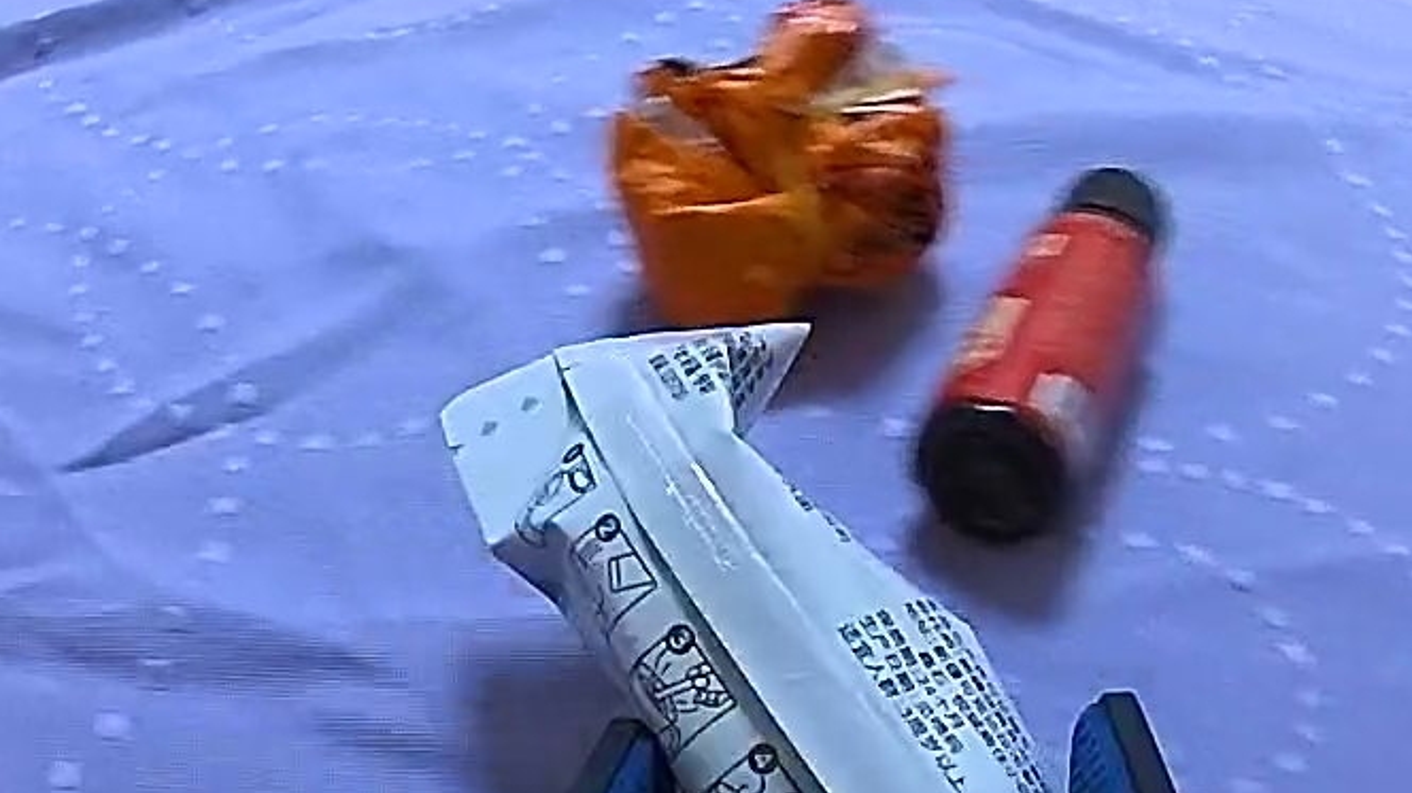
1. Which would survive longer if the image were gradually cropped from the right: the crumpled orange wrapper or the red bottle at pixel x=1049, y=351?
the crumpled orange wrapper
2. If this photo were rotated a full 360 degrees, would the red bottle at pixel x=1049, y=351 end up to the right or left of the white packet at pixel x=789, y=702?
right
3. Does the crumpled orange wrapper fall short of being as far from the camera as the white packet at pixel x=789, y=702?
no
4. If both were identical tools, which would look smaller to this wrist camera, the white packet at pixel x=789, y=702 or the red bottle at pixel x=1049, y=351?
the red bottle
